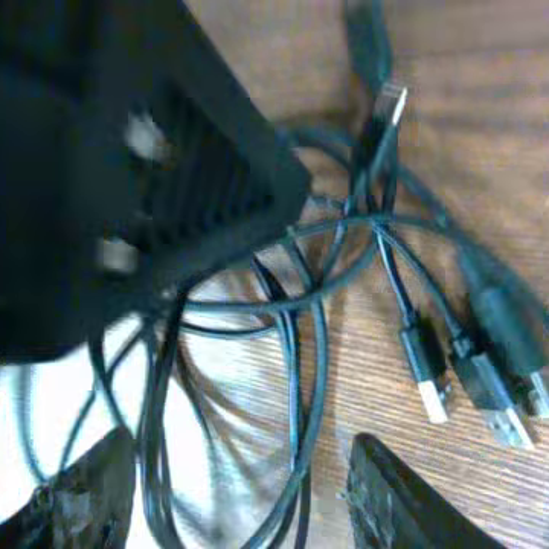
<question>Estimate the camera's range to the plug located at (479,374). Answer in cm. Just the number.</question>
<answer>14.1</answer>
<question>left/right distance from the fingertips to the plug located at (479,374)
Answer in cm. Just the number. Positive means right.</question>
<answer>+6.7</answer>
